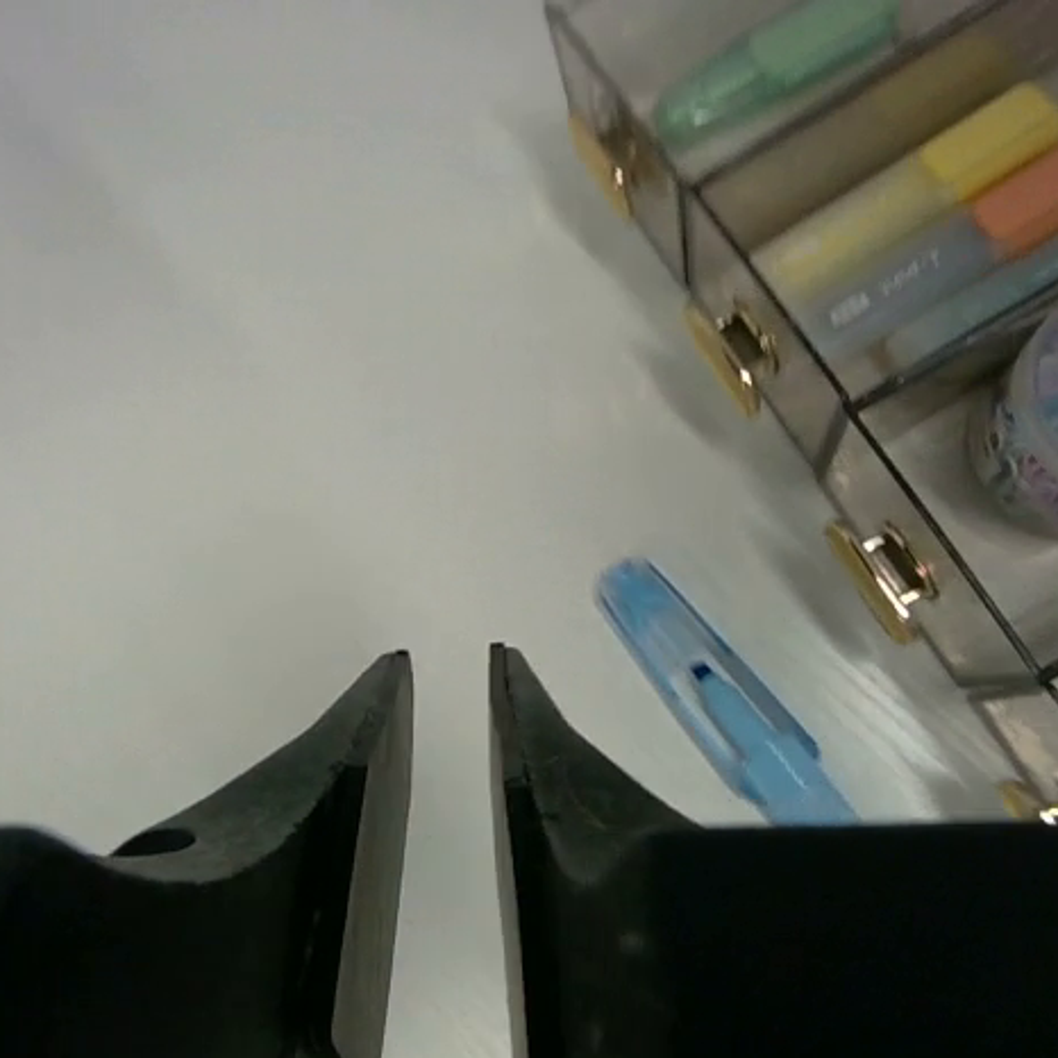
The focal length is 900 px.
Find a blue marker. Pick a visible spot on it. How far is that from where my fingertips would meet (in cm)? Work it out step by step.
Where the fingertips would meet: pixel (449, 668), depth ≈ 14.9 cm
Blue marker: pixel (741, 727), depth ≈ 26.7 cm
Ahead = object depth − fingertip depth = 26.7 − 14.9 = 11.8 cm
Right of the fingertips ≈ 8.3 cm
Down from the fingertips ≈ 3.3 cm
Distance = √(ahead² + right² + down²) = √(11.8² + 8.3² + 3.3²) = 14.8 cm
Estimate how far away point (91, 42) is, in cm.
40.5
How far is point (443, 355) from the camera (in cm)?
32.9
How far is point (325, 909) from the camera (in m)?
0.067
